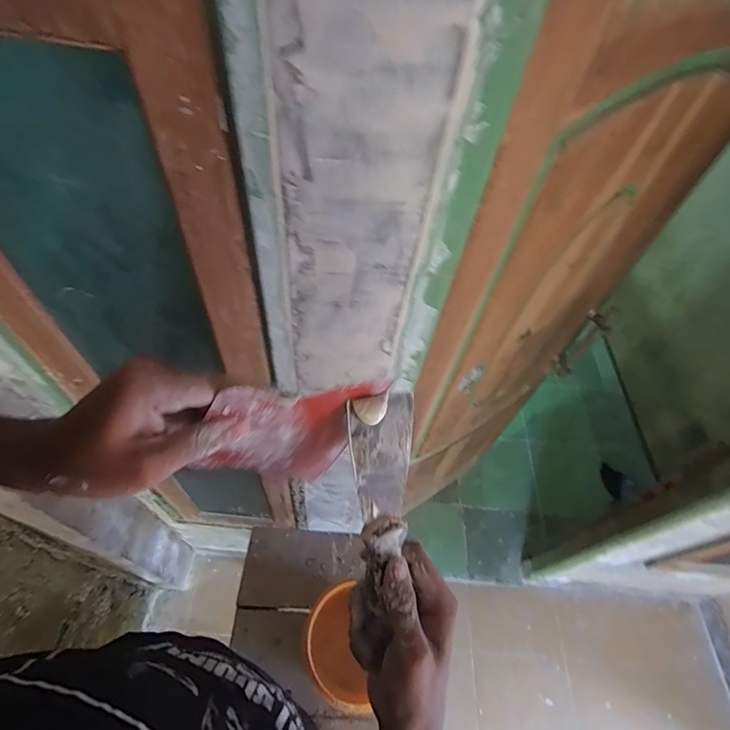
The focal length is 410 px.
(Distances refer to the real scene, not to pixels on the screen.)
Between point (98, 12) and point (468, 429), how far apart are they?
133.7 centimetres

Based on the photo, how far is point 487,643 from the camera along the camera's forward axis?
176.9cm

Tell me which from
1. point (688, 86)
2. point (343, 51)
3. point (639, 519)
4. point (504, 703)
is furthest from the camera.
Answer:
point (504, 703)

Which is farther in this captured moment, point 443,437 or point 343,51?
point 443,437

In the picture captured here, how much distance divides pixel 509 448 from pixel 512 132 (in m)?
1.866

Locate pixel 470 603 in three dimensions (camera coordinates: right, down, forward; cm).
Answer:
(49.0, 111.1, 189.6)

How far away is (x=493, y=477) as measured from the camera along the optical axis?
2.099m

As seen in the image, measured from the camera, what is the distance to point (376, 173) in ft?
1.263

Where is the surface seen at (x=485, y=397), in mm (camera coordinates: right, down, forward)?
(369, 99, 1244)

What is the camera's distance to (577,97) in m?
0.453

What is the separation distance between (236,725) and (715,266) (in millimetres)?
2549

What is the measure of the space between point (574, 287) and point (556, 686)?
167.1 centimetres

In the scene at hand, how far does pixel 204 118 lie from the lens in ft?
1.195

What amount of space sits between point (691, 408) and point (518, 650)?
52.05 inches

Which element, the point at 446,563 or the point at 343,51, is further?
the point at 446,563

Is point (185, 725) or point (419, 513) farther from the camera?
point (419, 513)

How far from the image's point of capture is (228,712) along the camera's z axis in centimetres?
29.0

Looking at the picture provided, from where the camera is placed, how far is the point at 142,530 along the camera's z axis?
1317mm

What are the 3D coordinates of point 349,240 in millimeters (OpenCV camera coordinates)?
(-17, -137, 448)

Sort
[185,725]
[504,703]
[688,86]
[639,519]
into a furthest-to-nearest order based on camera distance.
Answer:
[504,703] > [639,519] > [688,86] > [185,725]

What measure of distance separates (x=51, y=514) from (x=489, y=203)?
42.65 inches

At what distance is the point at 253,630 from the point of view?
0.758 meters

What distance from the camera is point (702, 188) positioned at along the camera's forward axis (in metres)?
2.073
